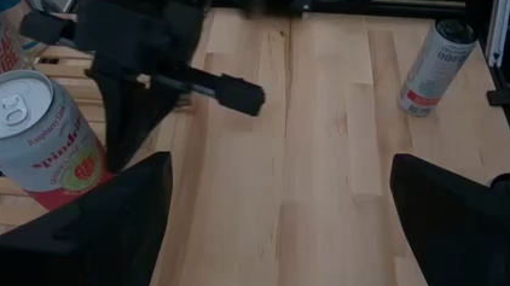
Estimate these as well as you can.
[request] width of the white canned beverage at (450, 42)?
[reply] approx. 5 centimetres
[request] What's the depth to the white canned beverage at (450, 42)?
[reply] approx. 47 centimetres
